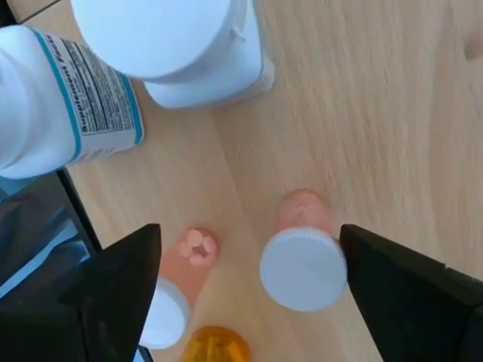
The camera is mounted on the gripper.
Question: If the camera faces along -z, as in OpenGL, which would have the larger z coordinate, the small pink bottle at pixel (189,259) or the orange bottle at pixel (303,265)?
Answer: the orange bottle

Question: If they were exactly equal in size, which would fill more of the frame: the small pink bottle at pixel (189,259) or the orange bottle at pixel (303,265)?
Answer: the orange bottle

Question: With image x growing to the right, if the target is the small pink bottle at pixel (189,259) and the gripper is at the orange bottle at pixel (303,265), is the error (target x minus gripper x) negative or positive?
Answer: negative

